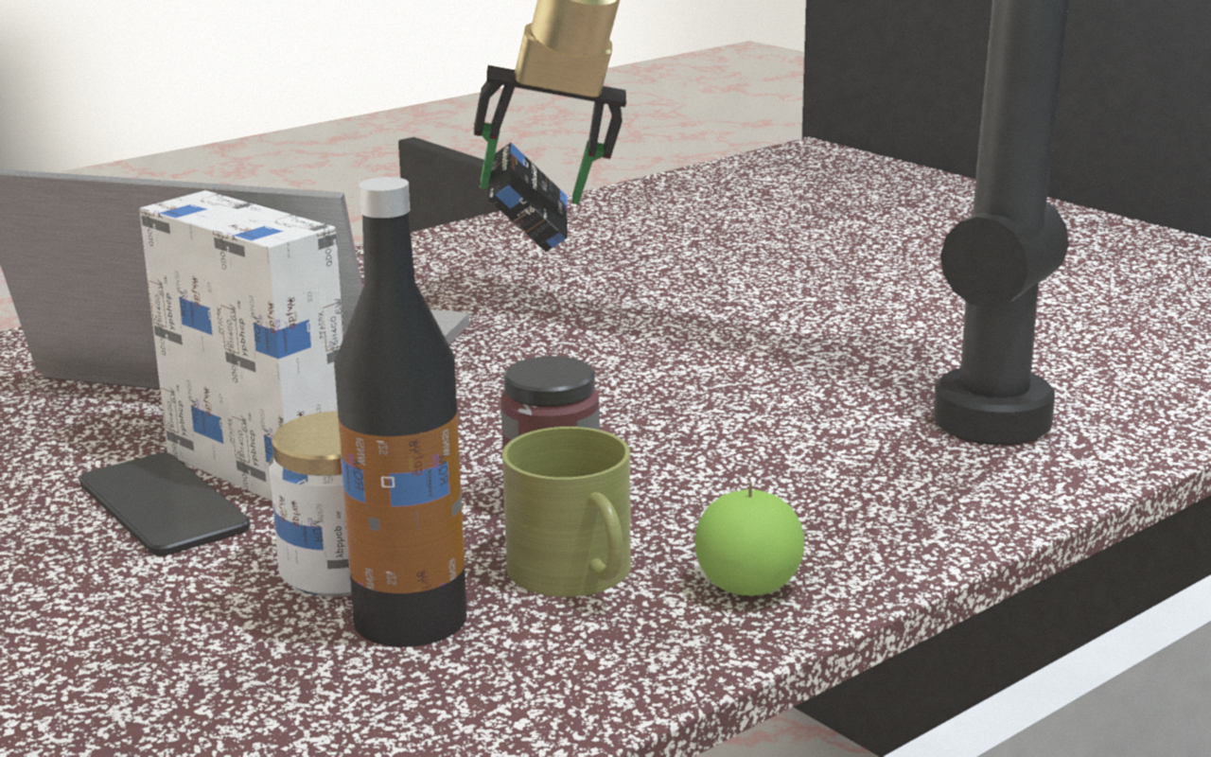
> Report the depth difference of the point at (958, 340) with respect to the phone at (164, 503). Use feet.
~1.1 feet
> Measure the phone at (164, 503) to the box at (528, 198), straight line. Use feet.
~1.6 feet
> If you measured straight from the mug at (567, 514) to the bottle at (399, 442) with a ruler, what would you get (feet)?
~0.5 feet
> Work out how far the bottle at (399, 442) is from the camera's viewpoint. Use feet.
~3.6 feet
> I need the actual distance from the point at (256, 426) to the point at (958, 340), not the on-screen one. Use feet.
~2.2 feet
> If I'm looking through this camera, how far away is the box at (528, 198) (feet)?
~5.5 feet
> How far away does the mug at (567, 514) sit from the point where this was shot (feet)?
~3.9 feet
